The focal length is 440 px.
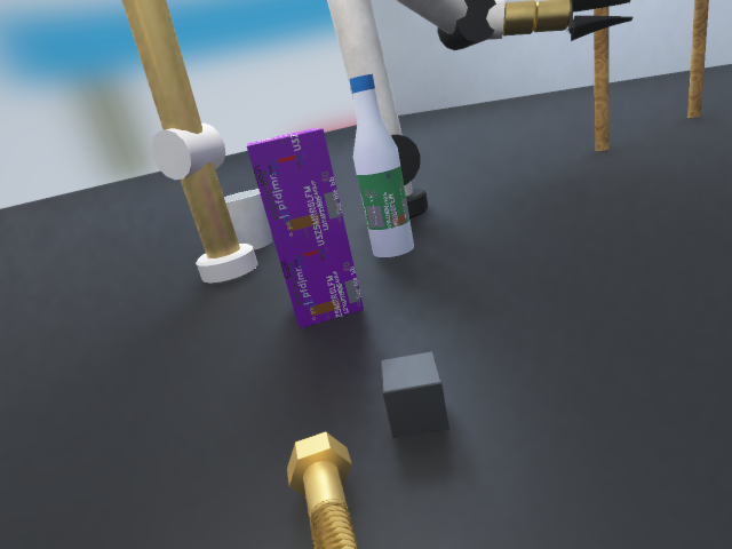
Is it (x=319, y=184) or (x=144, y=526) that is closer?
(x=144, y=526)

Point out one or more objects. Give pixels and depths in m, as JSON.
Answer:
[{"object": "box", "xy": [307, 224], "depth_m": 0.419}, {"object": "cup", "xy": [249, 219], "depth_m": 0.757}, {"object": "bottle", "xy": [379, 175], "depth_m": 0.560}, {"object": "block", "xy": [413, 395], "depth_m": 0.266}]

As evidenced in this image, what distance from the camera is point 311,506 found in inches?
8.48

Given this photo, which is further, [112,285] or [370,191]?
[112,285]

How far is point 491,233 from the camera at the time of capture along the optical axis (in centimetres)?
60.6

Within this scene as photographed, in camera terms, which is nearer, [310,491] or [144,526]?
[310,491]

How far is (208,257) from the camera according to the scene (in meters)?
0.65

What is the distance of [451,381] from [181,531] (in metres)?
0.19

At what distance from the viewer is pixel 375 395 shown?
0.32 m

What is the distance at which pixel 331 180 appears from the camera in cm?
41.2

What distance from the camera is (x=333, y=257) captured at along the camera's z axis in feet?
1.43

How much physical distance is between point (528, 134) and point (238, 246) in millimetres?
1167

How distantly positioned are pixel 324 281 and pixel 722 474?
1.072ft

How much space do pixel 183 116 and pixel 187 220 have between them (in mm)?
717

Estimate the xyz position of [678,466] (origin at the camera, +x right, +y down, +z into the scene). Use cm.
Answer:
(15.8, 9.7, 22.1)

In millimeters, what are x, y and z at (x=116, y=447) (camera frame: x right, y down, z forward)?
(-187, 130, 328)

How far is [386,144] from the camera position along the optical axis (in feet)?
1.82

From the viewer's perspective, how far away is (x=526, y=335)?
356 mm
